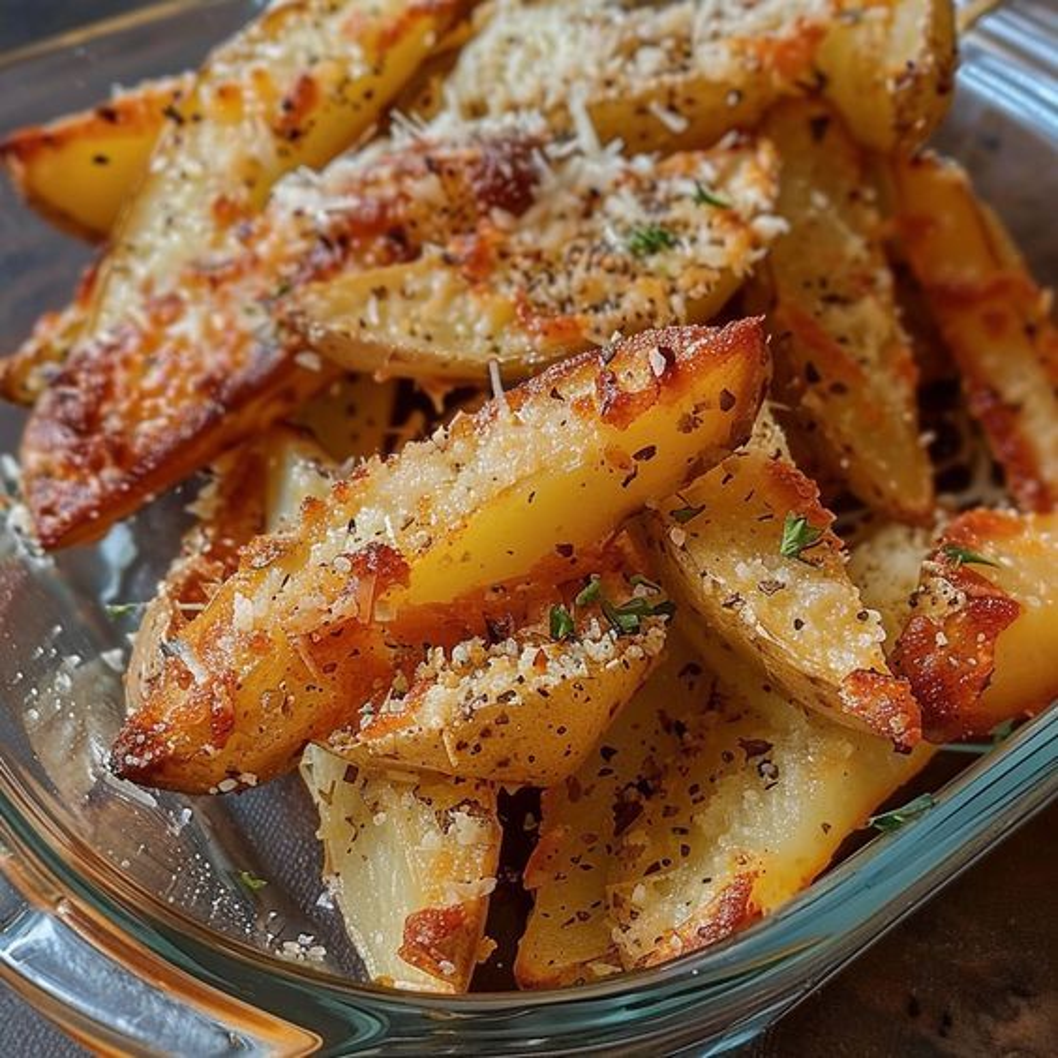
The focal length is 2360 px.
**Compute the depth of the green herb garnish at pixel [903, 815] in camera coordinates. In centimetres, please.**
It's about 26.9 cm away.

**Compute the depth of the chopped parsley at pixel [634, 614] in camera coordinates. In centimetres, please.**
It's about 27.4 cm away.

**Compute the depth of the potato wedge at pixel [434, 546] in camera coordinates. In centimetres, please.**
It's about 27.1 cm away.

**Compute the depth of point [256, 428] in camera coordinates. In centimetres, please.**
It's about 33.2 cm away.

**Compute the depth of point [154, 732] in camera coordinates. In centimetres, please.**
It's about 27.3 cm away.

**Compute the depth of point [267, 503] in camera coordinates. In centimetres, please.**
It's about 33.0 cm away.

